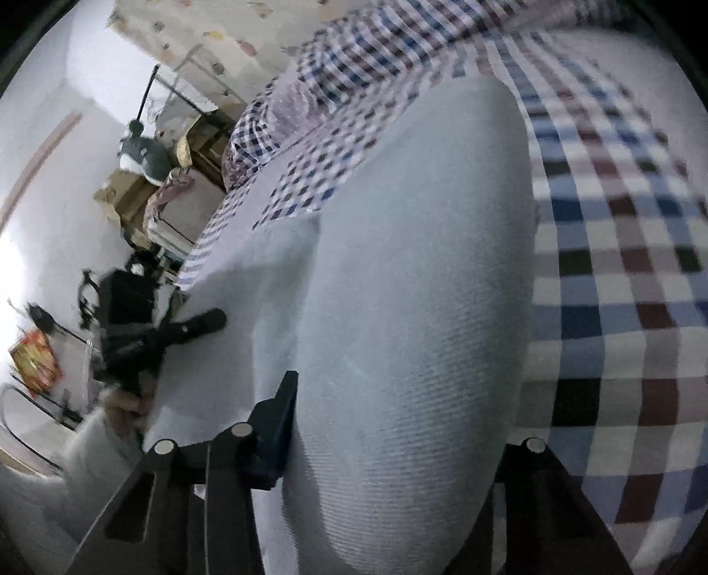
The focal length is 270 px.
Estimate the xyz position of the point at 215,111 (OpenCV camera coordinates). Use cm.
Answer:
(-85.1, -123.8, 124.5)

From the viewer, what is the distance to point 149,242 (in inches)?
59.47

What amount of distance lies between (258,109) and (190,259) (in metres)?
0.636

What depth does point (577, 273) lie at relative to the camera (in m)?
0.116

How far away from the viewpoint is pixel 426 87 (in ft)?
1.202

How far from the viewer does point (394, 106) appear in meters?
0.406

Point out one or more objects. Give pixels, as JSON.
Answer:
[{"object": "rack", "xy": [187, 97]}]

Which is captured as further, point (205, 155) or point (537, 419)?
point (205, 155)

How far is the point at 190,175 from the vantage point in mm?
1247

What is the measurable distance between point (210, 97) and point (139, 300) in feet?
5.649

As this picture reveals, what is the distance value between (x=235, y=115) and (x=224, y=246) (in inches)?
50.32

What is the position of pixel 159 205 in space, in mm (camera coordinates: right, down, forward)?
(-1027, -548, 1139)

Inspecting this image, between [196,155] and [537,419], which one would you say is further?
[196,155]

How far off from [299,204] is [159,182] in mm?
1550

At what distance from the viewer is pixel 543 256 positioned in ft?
0.443

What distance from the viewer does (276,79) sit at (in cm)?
85.3

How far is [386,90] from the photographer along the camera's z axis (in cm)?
48.4

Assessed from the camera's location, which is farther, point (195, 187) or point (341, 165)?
point (195, 187)
